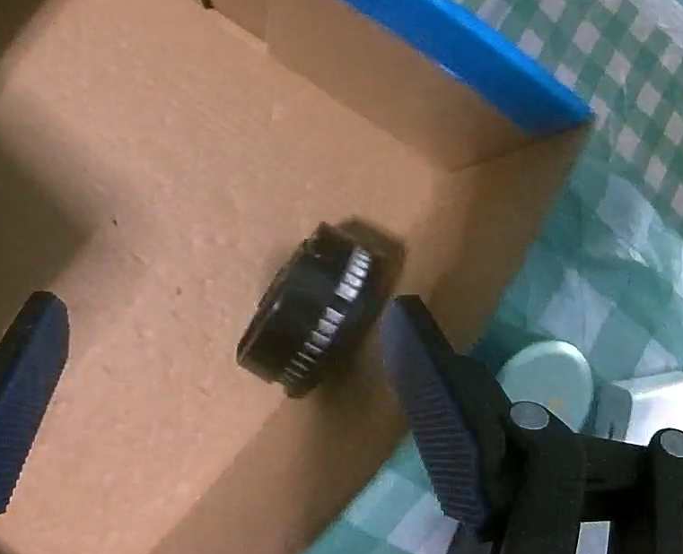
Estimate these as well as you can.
<question>How far is the spot at (498, 108) to the spot at (18, 412)? (in cm) A rough figure will do. Return JSON.</question>
<answer>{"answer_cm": 13}</answer>
<question>what is distance of the spot at (351, 186) to the camera
(in cm) A rough figure will do. Return JSON.</question>
<answer>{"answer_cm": 23}</answer>
<question>Estimate the camera's range to the spot at (624, 459). (in cm) A rough figure will do. Return JSON.</question>
<answer>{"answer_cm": 8}</answer>
<question>Along the viewing direction, how far away is the spot at (57, 112)? (in cm) A rough figure will do. Return JSON.</question>
<answer>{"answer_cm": 20}</answer>
<question>Could you work out the distance between the spot at (624, 459) and the spot at (660, 390)? (in cm) A rough figure will do. Return JSON.</question>
<answer>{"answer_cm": 18}</answer>
<question>depth check: the spot at (498, 108) vs the spot at (283, 290), which is farther
Return JSON.</question>
<answer>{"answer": "spot at (283, 290)"}</answer>
<question>How far apart are the spot at (283, 290) and the spot at (351, 186) in real space, point to point? (in cm) A rough figure will do. Return JSON.</question>
<answer>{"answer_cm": 7}</answer>
<question>Looking at this photo, what's the depth of the spot at (660, 390)? (in cm) A rough figure will do. Return JSON.</question>
<answer>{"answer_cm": 23}</answer>
